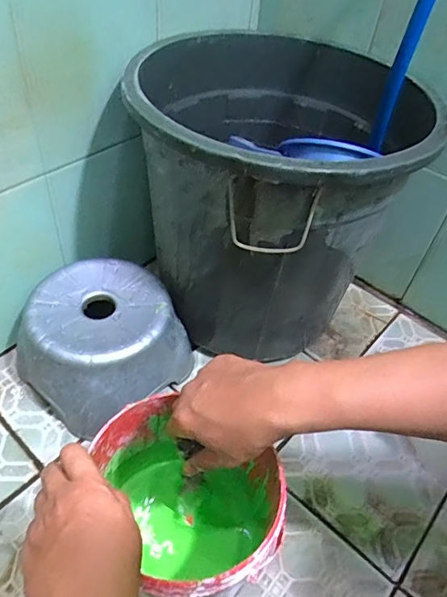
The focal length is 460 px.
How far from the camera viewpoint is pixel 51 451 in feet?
1.981

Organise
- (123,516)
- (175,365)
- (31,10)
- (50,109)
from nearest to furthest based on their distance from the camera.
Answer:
(123,516), (31,10), (50,109), (175,365)

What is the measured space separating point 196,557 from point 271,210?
1.297 feet

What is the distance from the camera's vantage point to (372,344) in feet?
2.574

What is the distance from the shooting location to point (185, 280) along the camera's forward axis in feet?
2.081

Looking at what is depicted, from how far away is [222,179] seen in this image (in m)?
0.474

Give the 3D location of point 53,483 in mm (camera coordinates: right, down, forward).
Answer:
(-132, 143, 355)

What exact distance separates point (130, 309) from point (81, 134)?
9.55 inches

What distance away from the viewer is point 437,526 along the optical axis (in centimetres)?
58.8

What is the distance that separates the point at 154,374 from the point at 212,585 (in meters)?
0.297

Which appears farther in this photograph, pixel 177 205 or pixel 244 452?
pixel 177 205

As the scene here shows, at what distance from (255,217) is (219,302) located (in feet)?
0.594

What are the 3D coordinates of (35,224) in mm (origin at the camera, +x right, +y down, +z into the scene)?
(-257, -101, 631)

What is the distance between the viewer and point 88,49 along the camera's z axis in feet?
1.892

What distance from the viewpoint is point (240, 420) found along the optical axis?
1.157 feet

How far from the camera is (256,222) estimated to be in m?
0.500

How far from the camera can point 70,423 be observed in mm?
621

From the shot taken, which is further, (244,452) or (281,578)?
(281,578)

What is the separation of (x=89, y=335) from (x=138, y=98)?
288 millimetres

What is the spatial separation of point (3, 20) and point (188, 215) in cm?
27.1

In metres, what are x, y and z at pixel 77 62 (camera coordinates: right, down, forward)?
(-0.181, -0.292, 0.573)

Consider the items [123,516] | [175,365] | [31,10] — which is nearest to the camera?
[123,516]
